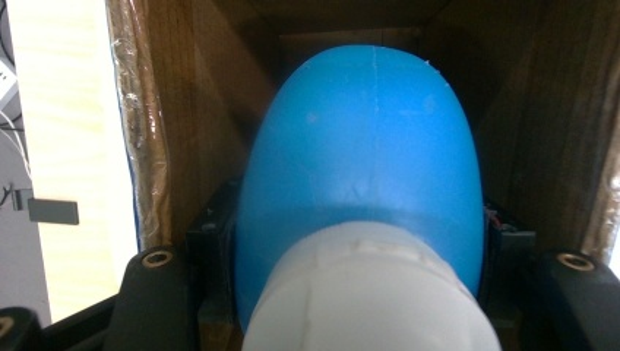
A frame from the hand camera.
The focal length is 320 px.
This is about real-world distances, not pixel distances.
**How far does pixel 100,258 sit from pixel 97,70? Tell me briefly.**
Straight line: 6.4 in.

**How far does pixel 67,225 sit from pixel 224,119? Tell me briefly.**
Straight line: 10.2 in.

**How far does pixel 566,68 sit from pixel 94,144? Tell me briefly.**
Straight line: 12.0 in.

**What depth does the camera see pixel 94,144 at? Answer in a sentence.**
I'd estimate 10.3 in.

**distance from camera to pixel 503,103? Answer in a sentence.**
It's 3.9 in away.

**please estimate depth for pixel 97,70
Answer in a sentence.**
I'd estimate 9.7 in.

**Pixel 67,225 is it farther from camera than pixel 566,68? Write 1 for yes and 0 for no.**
1

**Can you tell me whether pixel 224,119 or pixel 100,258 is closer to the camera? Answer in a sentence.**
Pixel 224,119 is closer to the camera.

